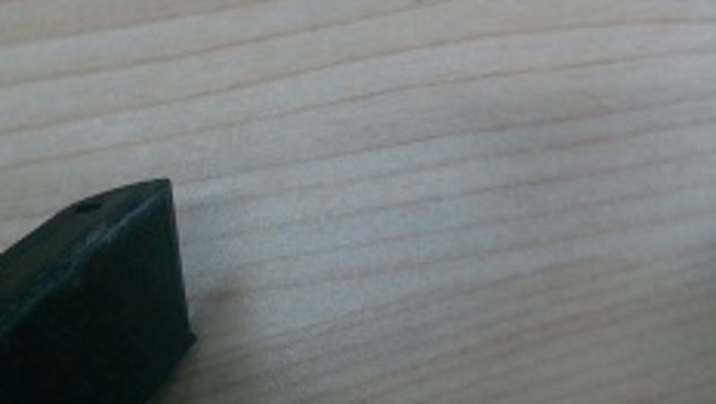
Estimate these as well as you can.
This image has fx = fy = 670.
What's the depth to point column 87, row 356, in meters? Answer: 0.07 m
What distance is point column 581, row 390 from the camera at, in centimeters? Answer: 9 cm
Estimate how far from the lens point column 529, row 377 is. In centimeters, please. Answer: 9 cm
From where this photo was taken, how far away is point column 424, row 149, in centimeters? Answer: 11 cm
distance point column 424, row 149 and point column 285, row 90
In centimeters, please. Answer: 3 cm
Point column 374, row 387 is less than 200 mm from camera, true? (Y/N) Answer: Y
